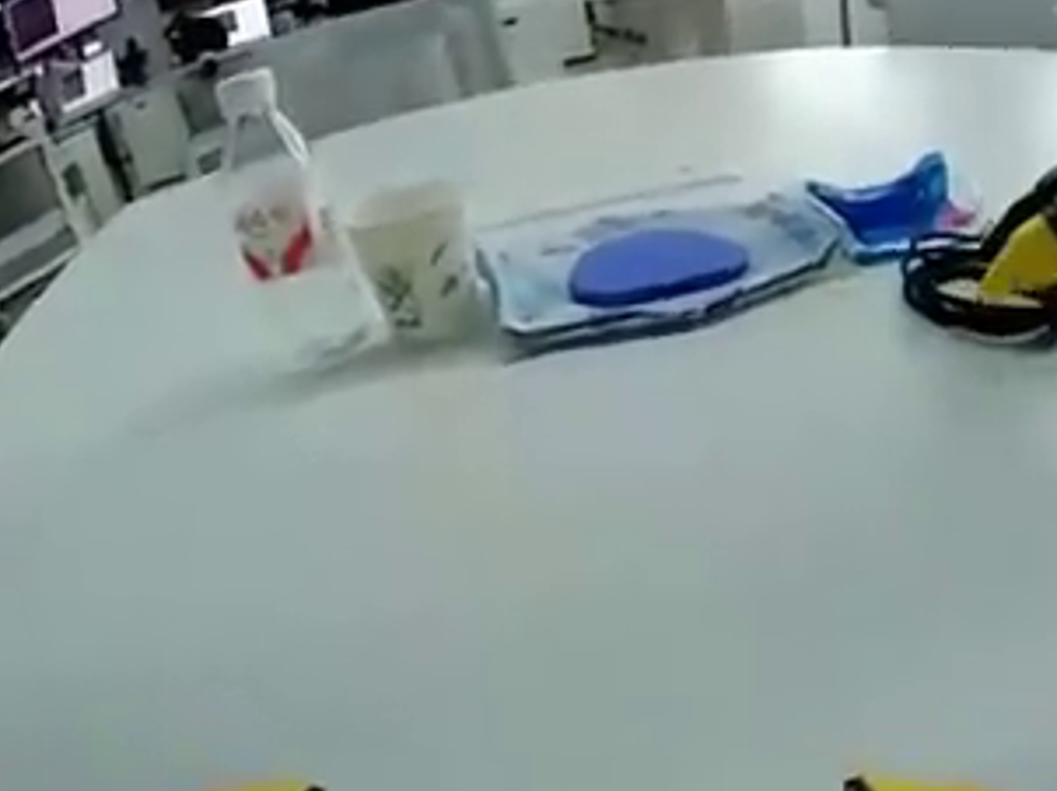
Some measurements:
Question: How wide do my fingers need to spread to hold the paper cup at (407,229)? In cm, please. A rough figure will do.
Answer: 6cm

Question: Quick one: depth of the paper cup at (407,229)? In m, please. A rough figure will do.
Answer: 0.36m

